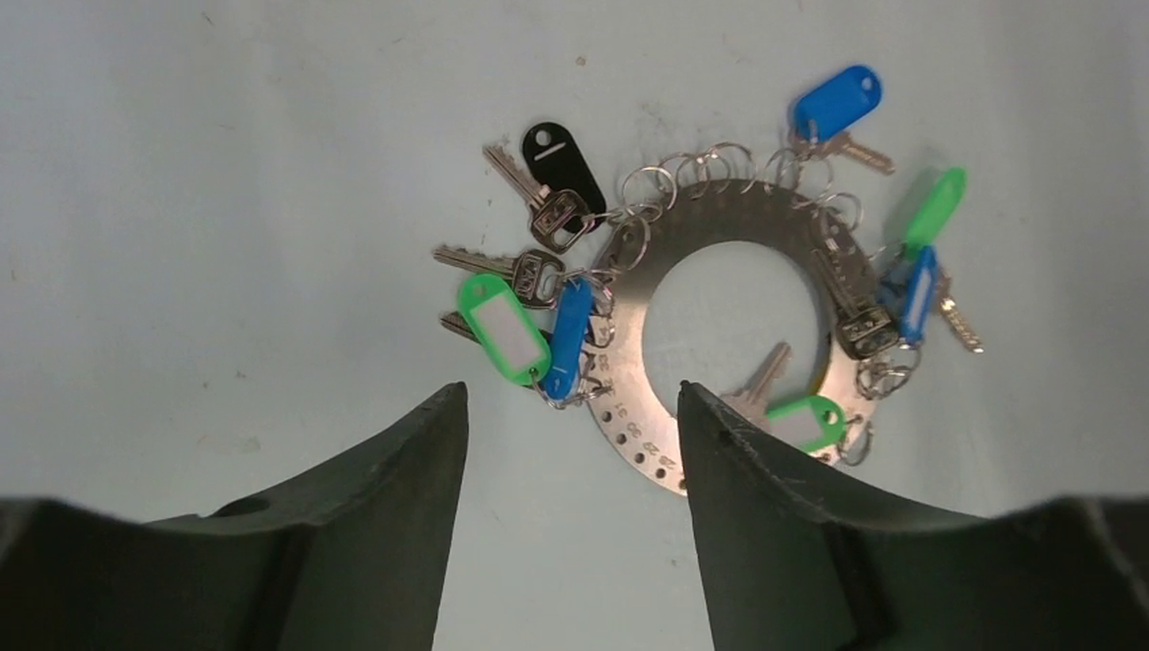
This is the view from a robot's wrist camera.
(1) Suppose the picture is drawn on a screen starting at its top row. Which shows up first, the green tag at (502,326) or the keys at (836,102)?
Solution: the keys
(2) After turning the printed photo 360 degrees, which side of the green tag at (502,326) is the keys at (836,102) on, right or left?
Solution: right
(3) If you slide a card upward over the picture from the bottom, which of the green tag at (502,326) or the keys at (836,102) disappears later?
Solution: the keys
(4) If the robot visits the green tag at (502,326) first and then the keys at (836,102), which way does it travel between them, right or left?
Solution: right
